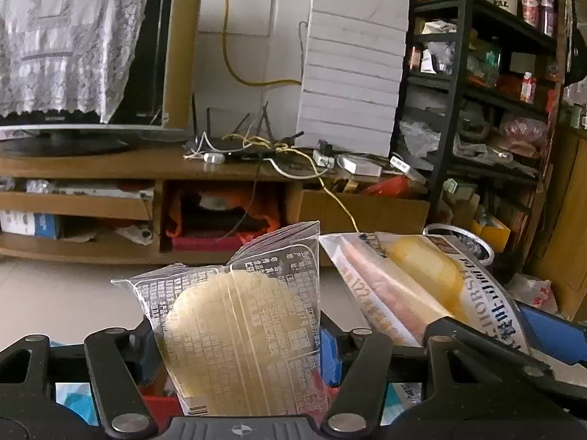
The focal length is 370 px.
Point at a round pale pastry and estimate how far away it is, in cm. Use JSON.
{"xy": [232, 331], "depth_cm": 11.6}
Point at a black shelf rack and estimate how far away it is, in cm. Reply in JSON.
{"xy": [493, 21], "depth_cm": 86.6}
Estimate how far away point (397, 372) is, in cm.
9.3
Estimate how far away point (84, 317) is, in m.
0.958
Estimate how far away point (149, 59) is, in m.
1.026
